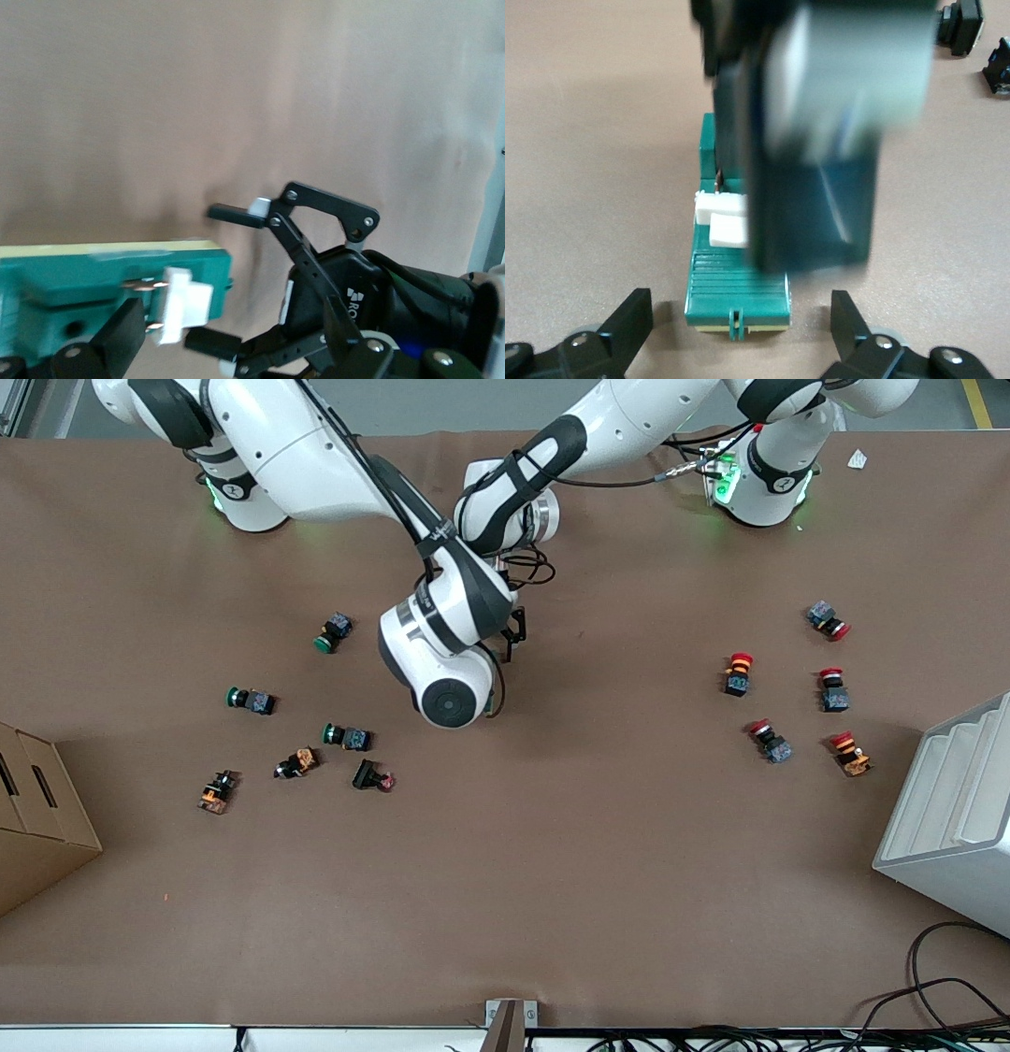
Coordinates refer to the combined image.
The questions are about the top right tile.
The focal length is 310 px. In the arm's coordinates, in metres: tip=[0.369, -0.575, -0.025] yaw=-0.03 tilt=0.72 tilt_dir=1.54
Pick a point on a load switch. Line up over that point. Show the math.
Load switch: pixel (738, 272)
Spot straight below the gripper: (740, 308)
Gap right in the image: about 0.002 m
Gap up in the image: about 0.003 m
Image right, in the arm's axes = (cos(yaw), sin(yaw)) = (cos(-0.03), sin(-0.03)) = (1.000, -0.030)
Image up, in the arm's axes = (-sin(yaw), cos(yaw)) = (0.030, 1.000)
Move = gap right * image right + gap up * image up = 0.002 * (1.000, -0.030) + 0.003 * (0.030, 1.000) = (0.002, 0.003) m
Goal = tip + move = (0.369, -0.575) + (0.002, 0.003) = (0.371, -0.572) m
Length of the move = sqrt(0.002^2 + 0.003^2) = 0.004 m
Lined up before the move (within 0.02 m)? 0.004 < 0.02, so yes
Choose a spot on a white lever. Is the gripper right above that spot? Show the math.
White lever: pixel (722, 220)
Spot straight below the gripper: (740, 308)
Gap right in the image: about -0.005 m
Gap up in the image: about 0.021 m
Image right, in the arm's axes = (cos(yaw), sin(yaw)) = (cos(-0.03), sin(-0.03)) = (1.000, -0.030)
Image up, in the arm's axes = (-sin(yaw), cos(yaw)) = (0.030, 1.000)
Move = gap right * image right + gap up * image up = -0.005 * (1.000, -0.030) + 0.021 * (0.030, 1.000) = (-0.004, 0.021) m
Goal = tip + move = (0.369, -0.575) + (-0.004, 0.021) = (0.365, -0.554) m
Length of the move = sqrt((-0.004)^2 + 0.021^2) = 0.021 m
Lined up (within 0.02 m)? 0.021 >= 0.02, so no
